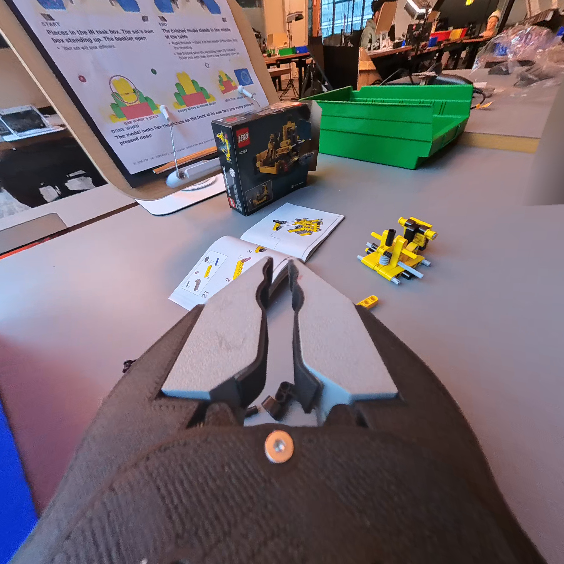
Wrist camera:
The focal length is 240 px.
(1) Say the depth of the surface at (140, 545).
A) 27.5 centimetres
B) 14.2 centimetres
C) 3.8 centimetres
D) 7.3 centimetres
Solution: C
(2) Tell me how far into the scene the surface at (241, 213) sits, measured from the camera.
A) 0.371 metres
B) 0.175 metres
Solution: A
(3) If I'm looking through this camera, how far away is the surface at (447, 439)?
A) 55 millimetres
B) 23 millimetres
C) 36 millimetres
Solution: A
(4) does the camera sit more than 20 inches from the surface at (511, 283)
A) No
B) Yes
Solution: A
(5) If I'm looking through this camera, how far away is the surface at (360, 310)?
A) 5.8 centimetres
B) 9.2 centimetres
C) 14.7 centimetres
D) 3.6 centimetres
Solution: B
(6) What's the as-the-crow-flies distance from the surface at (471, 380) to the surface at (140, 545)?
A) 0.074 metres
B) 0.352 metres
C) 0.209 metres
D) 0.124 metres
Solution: C
